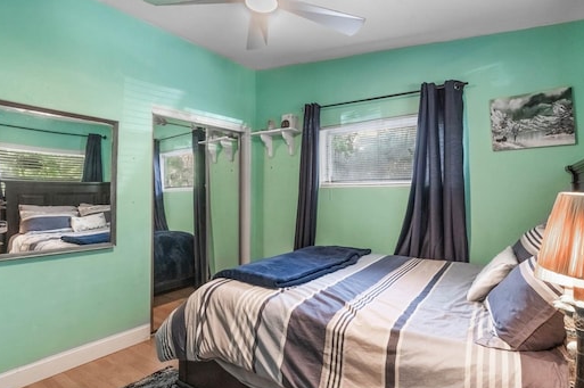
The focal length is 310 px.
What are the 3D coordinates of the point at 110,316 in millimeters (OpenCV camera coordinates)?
(-1374, 942, 2542)

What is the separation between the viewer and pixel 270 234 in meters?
3.72

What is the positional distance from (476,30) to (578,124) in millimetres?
1095

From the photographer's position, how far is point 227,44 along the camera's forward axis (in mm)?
3081

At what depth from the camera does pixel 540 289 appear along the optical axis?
3.57 feet

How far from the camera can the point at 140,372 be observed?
225cm

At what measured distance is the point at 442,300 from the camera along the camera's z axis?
1.58 m

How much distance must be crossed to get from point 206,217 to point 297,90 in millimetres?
1720

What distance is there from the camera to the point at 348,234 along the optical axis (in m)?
3.17

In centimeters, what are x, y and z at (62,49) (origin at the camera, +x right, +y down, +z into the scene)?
(-157, -100, 227)

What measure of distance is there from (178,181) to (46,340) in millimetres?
1510

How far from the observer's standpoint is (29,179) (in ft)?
7.07

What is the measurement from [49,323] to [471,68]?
3752mm

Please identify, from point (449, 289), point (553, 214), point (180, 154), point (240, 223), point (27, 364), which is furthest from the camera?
point (240, 223)

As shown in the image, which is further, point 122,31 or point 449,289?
point 122,31

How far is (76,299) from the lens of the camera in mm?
2373

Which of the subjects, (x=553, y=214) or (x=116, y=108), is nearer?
(x=553, y=214)

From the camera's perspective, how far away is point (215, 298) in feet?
5.65

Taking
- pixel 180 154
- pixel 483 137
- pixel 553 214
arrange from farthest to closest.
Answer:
pixel 180 154 → pixel 483 137 → pixel 553 214

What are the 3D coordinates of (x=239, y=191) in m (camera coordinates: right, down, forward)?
(-0.60, -0.03, 3.76)

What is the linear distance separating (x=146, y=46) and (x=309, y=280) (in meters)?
2.36

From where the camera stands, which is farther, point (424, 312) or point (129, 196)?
point (129, 196)

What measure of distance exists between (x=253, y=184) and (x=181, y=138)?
987 millimetres
